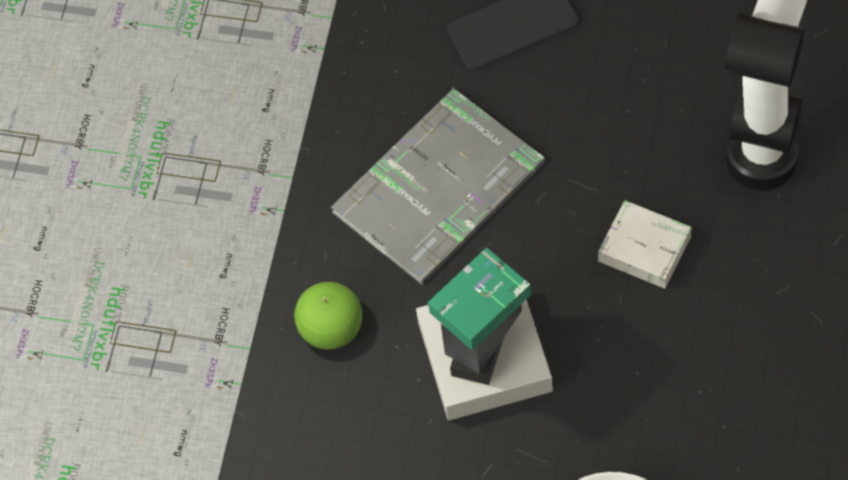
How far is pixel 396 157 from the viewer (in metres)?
2.92

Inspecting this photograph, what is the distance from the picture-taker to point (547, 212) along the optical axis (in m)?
2.89

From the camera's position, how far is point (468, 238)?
2.88 metres

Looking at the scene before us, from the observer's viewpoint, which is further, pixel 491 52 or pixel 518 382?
pixel 491 52

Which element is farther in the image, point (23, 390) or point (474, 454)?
point (23, 390)

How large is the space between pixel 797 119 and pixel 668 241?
0.20 metres

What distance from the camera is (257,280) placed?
3.64 metres

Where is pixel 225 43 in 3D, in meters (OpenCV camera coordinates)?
(-0.306, -0.303, 3.833)

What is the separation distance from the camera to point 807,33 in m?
2.98

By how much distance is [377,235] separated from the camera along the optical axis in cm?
287.4

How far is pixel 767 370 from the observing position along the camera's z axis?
2.78m

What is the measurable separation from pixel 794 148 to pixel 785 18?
1.050 ft

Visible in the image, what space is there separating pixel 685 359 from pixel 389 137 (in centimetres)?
44.9

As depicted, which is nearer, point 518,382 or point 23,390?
point 518,382

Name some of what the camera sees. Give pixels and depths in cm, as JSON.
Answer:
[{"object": "book", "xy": [437, 186], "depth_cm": 289.8}]

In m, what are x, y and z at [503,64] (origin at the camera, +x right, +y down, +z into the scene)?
(0.095, -0.210, 2.983)

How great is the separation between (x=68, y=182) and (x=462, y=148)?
1004mm

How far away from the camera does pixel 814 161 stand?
2.90 metres
